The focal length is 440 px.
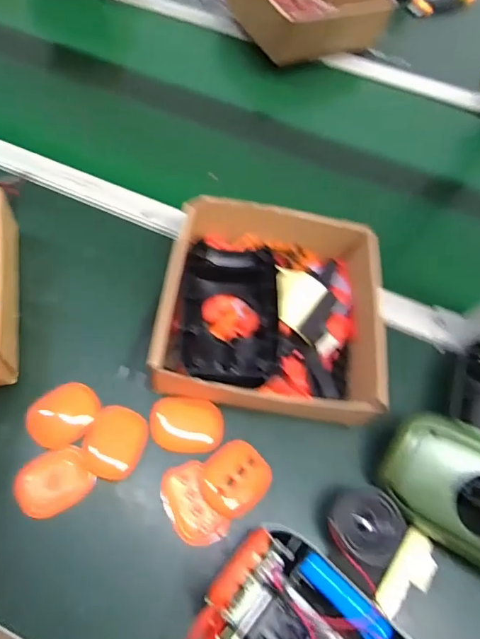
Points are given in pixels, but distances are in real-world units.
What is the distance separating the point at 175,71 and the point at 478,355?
2.464ft

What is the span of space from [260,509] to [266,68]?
75.2 centimetres

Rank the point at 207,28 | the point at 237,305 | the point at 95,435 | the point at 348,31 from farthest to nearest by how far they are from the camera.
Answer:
the point at 207,28
the point at 348,31
the point at 237,305
the point at 95,435

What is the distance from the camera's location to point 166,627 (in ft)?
1.15

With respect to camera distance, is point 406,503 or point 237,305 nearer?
point 406,503

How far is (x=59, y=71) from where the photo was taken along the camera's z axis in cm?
95.0

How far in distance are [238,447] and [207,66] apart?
745 millimetres

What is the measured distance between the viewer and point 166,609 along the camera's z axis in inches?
13.96

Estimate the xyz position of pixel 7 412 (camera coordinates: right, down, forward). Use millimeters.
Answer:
(-226, 89, 398)

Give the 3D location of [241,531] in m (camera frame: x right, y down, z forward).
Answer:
(-0.002, 0.180, 0.383)

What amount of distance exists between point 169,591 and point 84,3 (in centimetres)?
98.1

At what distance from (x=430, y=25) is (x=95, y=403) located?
3.360ft

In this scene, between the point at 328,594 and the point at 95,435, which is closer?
the point at 328,594

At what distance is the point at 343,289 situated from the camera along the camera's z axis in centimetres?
49.1

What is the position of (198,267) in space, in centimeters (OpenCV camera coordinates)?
(-4.7, -5.6, 45.7)

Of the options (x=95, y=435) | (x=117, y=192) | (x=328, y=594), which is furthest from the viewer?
(x=117, y=192)

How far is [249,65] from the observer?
80.2 centimetres

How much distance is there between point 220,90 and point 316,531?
0.79 m

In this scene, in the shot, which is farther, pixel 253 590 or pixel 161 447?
pixel 161 447

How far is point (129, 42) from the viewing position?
0.83 metres

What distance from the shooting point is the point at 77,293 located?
0.46 meters

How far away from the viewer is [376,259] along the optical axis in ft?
1.48

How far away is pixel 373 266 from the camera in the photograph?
449mm
